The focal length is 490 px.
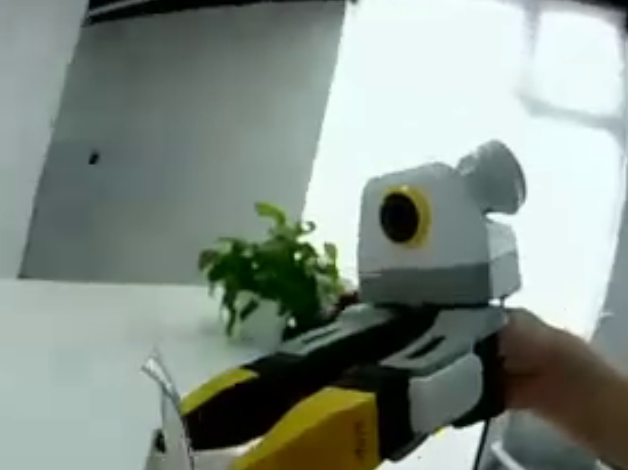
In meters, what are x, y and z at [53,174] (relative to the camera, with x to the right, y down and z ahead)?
(-2.076, -0.528, 3.497)

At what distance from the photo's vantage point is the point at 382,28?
2.754 m

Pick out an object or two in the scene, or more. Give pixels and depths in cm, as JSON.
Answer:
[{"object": "potted plant", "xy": [272, 274], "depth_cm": 114.6}]

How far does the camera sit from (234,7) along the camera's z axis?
3125mm

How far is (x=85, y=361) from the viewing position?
0.737 meters

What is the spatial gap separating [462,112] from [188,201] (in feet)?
5.889

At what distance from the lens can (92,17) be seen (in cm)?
361.6

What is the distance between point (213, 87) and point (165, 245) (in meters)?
1.114

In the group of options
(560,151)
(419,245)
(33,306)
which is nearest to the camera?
(419,245)

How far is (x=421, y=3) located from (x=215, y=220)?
1889 mm

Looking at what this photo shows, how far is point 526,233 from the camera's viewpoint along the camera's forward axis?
237.1 centimetres

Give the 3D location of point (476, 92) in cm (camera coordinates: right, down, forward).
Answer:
(94.0, -78.1, 252.3)

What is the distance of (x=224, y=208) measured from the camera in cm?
297.7

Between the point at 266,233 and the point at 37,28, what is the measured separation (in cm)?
196.7

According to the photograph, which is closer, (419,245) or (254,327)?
(419,245)

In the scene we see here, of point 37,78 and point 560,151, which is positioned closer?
point 560,151

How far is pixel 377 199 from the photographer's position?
0.233m

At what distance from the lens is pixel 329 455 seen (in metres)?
0.137
